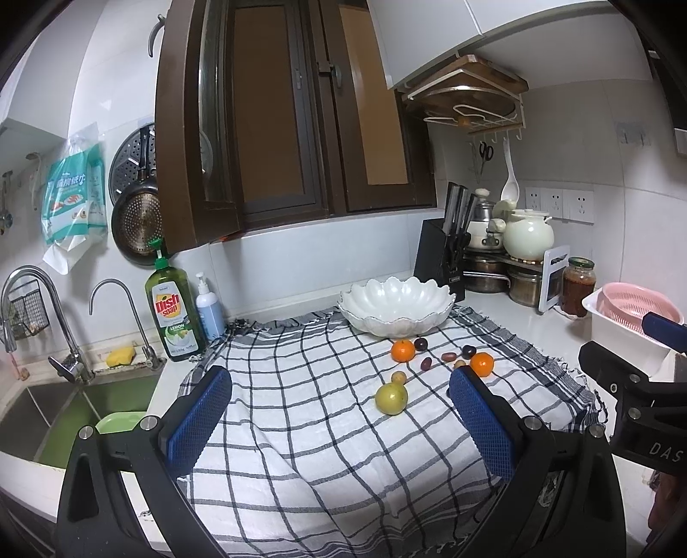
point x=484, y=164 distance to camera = 694 mm
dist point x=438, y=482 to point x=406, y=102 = 874 mm
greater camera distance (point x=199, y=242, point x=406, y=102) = point x=406, y=102
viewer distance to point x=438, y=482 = 232 mm
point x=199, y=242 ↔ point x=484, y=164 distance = 834 mm
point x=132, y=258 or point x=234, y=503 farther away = point x=132, y=258
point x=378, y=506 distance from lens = 216 mm
